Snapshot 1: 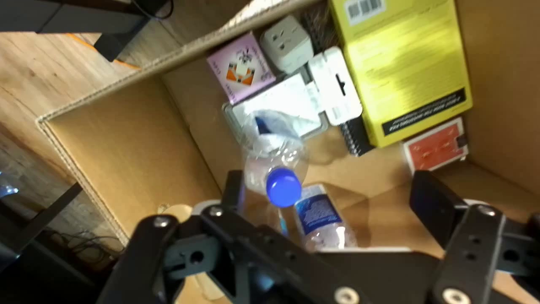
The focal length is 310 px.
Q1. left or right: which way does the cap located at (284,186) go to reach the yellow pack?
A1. right

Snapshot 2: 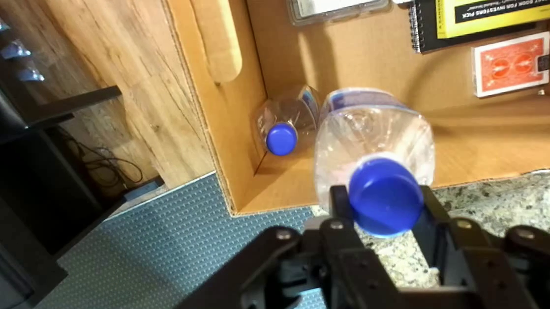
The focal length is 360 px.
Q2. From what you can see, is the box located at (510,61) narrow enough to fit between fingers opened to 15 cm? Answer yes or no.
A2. yes

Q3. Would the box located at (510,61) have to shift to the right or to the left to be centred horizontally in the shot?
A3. left

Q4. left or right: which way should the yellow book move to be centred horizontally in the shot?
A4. left

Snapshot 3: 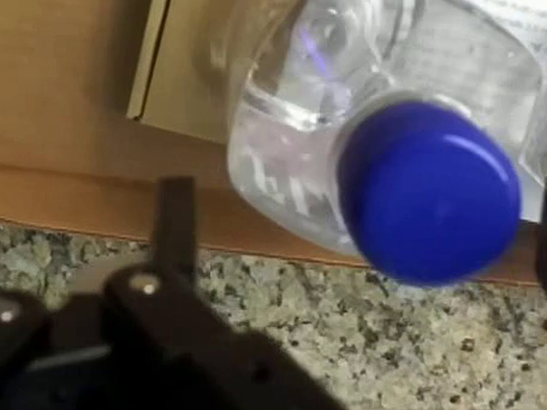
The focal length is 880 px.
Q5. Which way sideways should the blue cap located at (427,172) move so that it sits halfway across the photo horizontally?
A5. left

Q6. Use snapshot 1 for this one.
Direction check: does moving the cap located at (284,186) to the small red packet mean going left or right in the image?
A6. right

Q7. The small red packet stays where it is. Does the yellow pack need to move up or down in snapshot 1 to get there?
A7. down

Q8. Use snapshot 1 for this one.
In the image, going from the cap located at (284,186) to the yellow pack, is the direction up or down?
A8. up

